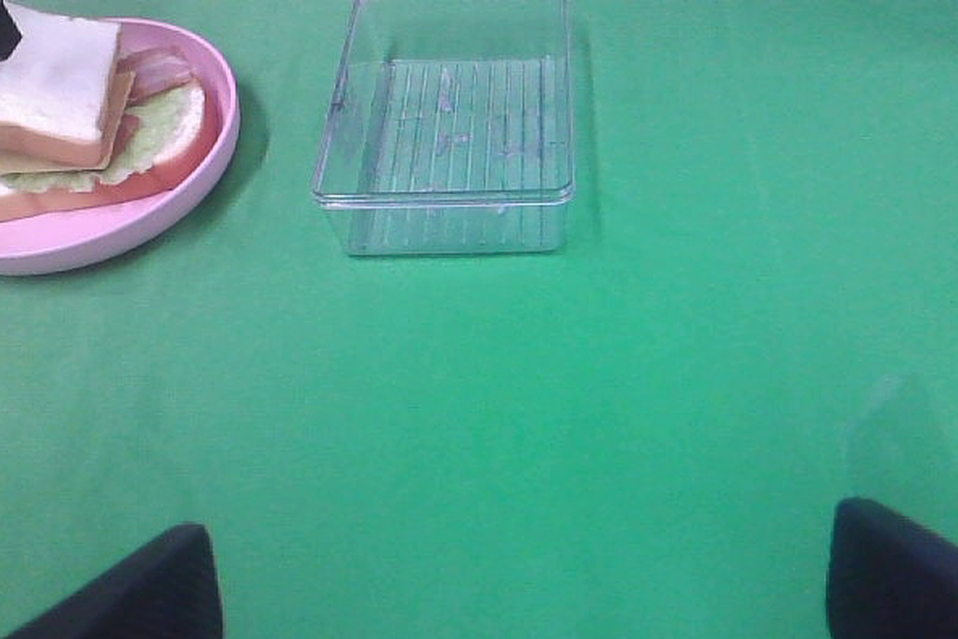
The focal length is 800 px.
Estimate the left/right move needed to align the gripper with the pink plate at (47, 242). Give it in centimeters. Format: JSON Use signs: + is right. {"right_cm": -24.8}
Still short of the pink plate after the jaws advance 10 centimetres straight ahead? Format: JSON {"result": true}
